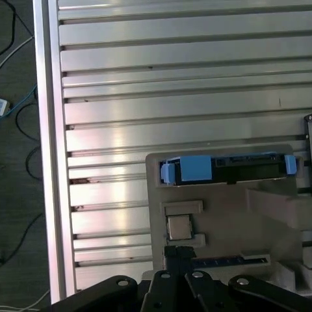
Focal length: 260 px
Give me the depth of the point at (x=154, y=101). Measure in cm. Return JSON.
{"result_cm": 38.5}
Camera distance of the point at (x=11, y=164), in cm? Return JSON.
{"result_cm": 120.7}
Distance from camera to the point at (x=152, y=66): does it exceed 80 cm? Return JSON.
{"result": false}
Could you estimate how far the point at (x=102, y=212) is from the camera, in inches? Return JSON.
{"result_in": 14.8}
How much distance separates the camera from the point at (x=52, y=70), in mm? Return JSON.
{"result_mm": 386}
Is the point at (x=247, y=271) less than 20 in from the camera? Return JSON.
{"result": true}
